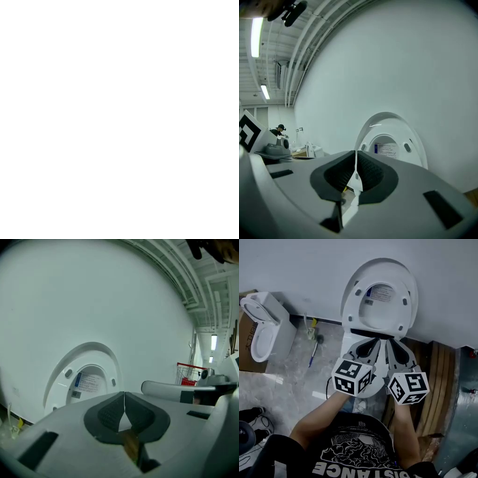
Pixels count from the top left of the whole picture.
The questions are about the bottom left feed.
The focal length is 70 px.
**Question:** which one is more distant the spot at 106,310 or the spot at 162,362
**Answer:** spot at 162,362

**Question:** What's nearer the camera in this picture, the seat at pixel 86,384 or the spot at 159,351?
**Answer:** seat at pixel 86,384

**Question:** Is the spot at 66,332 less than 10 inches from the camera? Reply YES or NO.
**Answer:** NO.

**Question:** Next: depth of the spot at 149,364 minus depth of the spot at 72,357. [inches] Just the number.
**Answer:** 11.7

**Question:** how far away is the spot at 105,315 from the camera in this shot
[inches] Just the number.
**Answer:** 16.4

